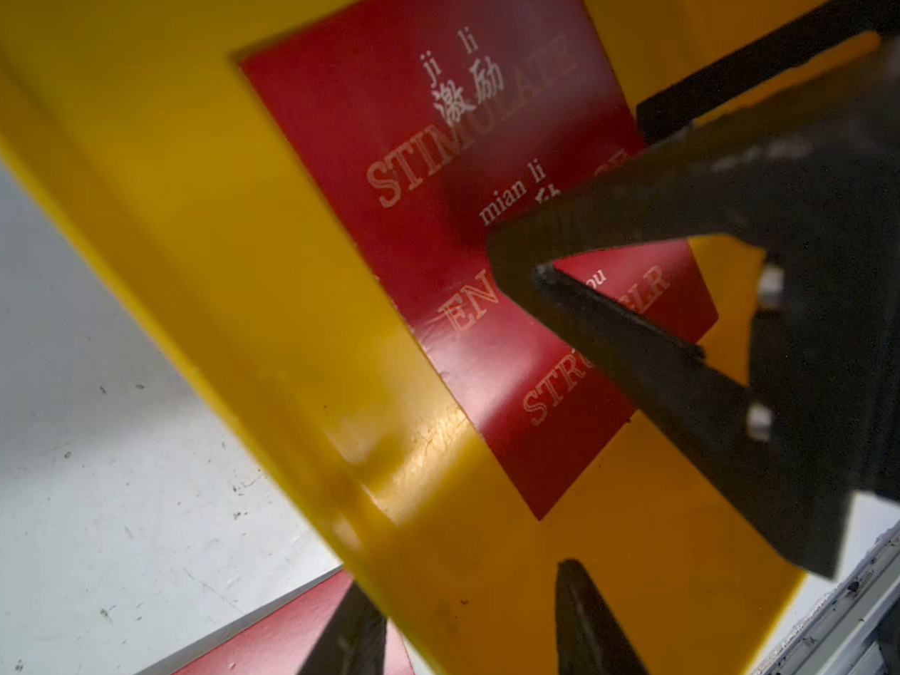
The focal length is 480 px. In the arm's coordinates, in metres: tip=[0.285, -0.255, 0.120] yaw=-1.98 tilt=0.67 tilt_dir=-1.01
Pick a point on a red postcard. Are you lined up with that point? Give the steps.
Red postcard: pixel (445, 101)
Going straight down, the gripper lands at: (411, 527)
Error right in the picture ≈ 0.006 m
Error up in the picture ≈ 0.103 m
Picture right, in the arm's axes = (cos(yaw), sin(yaw)) = (cos(-1.98), sin(-1.98)) = (-0.398, -0.917)
Picture up, in the arm's axes = (-sin(yaw), cos(yaw)) = (0.917, -0.398)
Move = error right × picture right + error up × picture up = 0.006 × (-0.398, -0.917) + 0.103 × (0.917, -0.398) = (0.092, -0.046) m
New position = tip + move = (0.285, -0.255) + (0.092, -0.046) = (0.377, -0.301) m
Length of the move = √(0.092² + (-0.046)²) = 0.103 m
Lined up (within 0.02 m)? 0.103 ≥ 0.02, so no
